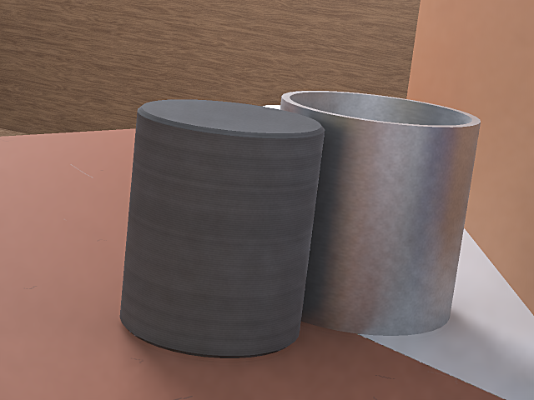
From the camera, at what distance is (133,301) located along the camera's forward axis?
0.357m

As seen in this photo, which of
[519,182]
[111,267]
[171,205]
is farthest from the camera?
[519,182]

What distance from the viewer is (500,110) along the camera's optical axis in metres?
0.512

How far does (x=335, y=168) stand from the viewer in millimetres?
376

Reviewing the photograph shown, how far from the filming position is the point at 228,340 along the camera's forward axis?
34.7 centimetres

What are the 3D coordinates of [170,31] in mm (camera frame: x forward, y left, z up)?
(4107, 364, 638)

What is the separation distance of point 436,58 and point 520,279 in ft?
0.838

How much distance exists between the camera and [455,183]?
15.15 inches

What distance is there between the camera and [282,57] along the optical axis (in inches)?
155.04

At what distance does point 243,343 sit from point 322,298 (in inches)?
1.87

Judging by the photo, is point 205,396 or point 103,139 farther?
point 103,139

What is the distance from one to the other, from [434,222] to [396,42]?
3438 millimetres

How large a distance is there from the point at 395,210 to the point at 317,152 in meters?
0.041

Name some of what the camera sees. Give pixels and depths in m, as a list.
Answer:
- cylinder [219,227]: 0.338 m

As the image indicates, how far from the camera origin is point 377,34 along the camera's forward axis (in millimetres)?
3777

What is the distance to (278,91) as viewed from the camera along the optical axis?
3966 mm

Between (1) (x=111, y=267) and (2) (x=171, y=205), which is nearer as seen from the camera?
(2) (x=171, y=205)

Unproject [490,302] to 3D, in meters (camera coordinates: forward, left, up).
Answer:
(0.440, -0.090, -0.041)
